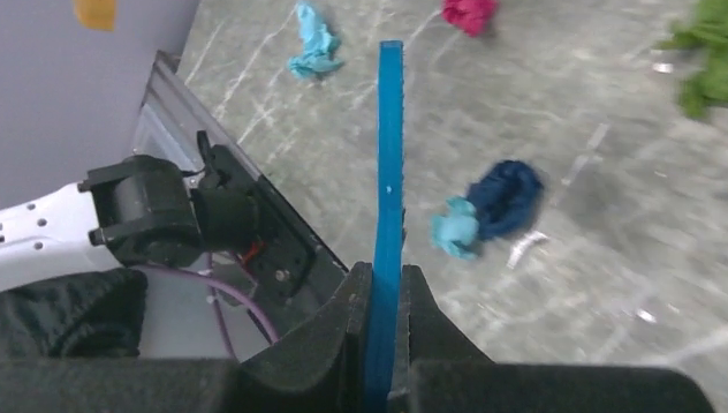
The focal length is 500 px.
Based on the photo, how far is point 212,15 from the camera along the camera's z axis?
601 millimetres

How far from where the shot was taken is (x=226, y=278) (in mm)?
566

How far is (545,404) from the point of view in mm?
32

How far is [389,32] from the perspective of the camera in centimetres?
41.1

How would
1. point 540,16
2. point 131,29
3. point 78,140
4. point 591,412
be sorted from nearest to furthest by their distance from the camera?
point 591,412
point 540,16
point 131,29
point 78,140

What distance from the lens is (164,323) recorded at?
663 millimetres

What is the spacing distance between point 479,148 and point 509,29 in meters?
0.083

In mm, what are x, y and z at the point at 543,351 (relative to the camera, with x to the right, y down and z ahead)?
(117, 94, 316)

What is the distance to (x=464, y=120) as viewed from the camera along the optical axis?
0.360 meters

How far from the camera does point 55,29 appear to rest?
0.597 meters

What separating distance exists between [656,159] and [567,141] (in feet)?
0.178

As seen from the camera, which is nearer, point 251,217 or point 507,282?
point 507,282

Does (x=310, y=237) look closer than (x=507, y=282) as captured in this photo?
No

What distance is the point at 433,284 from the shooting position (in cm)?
37.8

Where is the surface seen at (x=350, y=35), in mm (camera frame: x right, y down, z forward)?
(-10, -150, 442)

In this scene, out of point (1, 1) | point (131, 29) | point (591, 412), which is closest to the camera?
point (591, 412)

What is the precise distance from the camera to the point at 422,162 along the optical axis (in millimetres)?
386

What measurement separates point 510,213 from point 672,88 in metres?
0.119

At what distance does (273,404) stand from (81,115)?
735 mm

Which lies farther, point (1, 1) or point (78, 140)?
point (78, 140)

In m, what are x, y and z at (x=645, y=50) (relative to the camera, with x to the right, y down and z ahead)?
(0.164, -0.091, 0.276)

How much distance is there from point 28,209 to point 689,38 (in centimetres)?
46.7

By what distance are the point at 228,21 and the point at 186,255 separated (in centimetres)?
27.9
